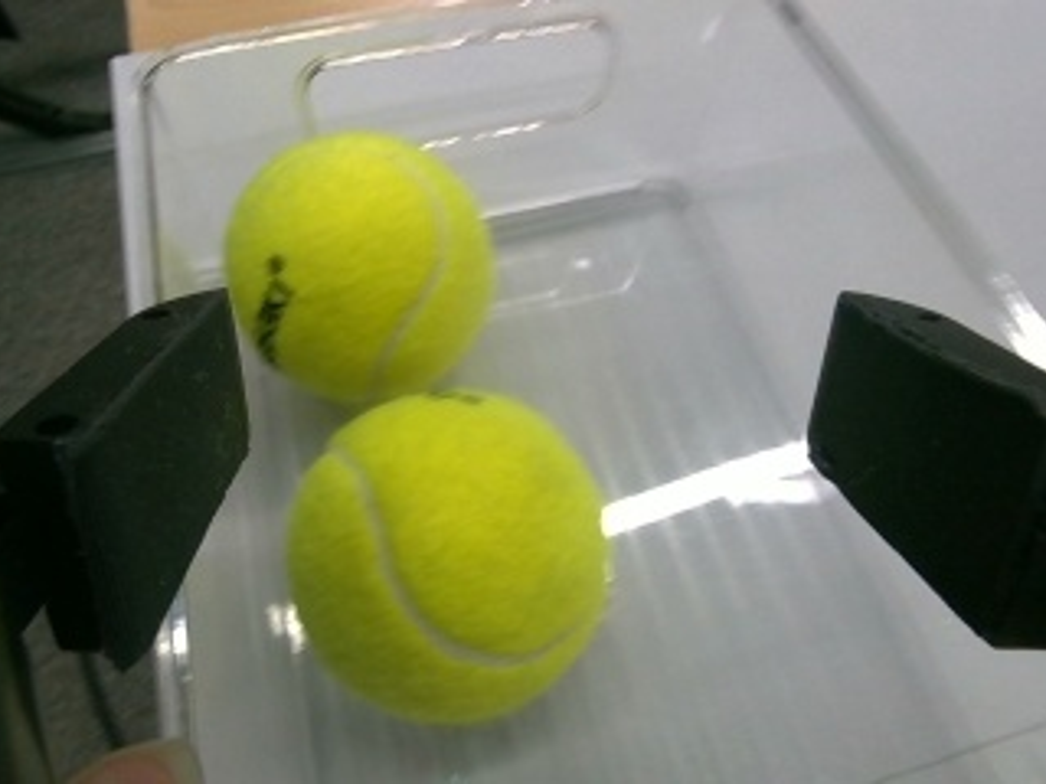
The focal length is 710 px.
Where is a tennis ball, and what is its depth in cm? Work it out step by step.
Position in the image: (446, 547)
Opposite edges: (447, 393), (447, 723)
Size in pixels = 723 - 393 = 330 px
Actual size ~ 6.5 cm
Depth = focal length * actual size / size in pixels = 710 * 6.5 / 330 = 14.0 cm
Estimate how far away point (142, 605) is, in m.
0.075
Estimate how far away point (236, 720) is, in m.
0.162
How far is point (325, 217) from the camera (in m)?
0.158
